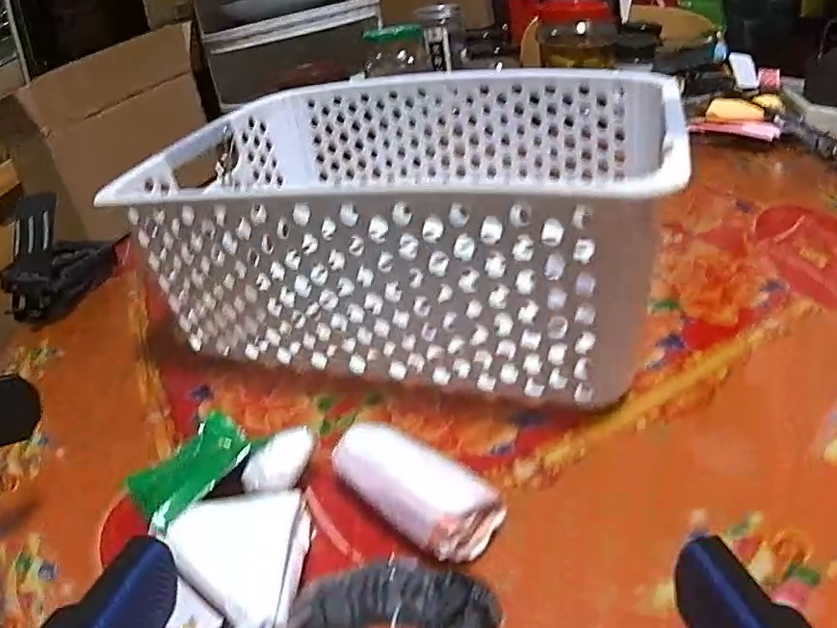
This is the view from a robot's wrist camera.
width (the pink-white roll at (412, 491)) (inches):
1.4
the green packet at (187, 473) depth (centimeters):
25.0
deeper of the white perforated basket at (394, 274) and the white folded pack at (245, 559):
white perforated basket
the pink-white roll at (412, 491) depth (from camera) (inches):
8.9
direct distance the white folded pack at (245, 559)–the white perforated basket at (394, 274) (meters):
0.130
